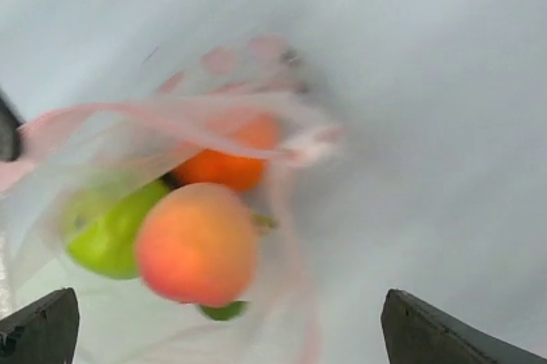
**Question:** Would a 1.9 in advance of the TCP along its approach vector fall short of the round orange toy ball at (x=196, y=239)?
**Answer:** yes

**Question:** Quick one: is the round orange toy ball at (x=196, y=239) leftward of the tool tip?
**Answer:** yes

